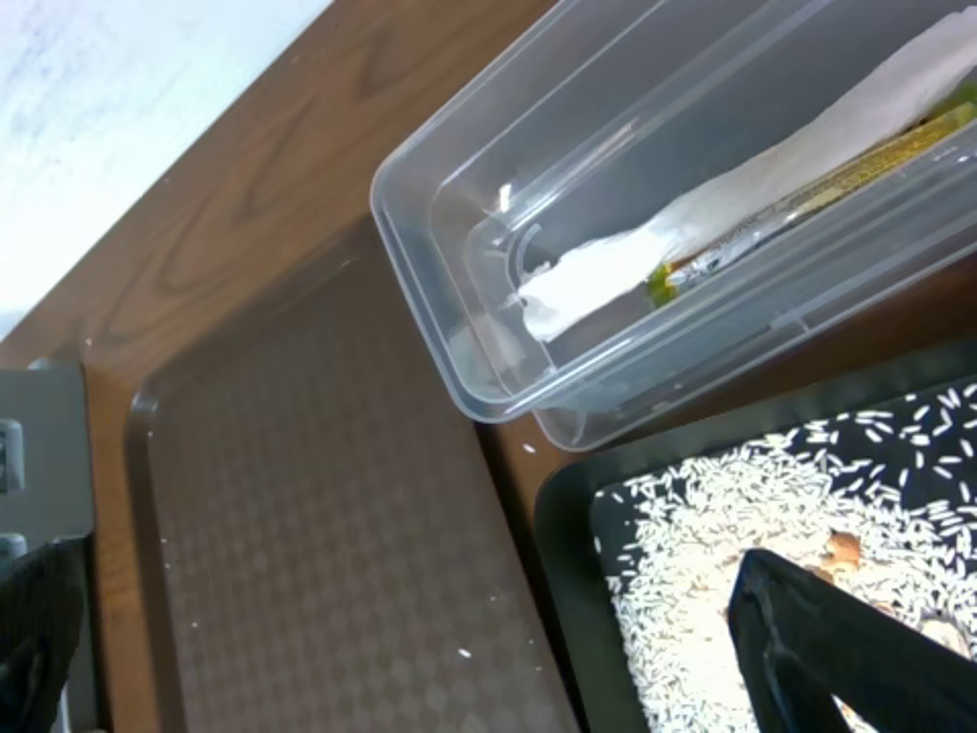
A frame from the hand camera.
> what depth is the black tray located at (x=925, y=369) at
24 centimeters.
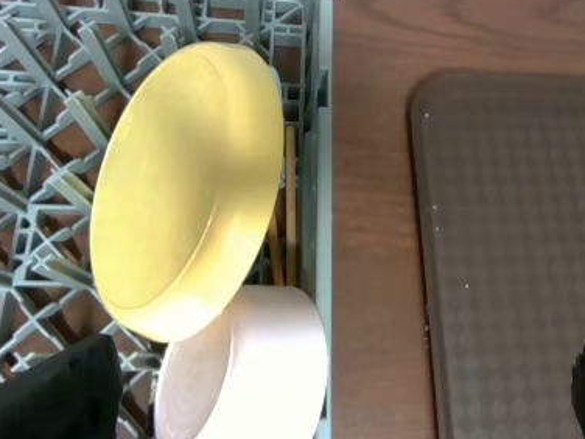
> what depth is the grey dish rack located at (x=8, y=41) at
34 centimeters.
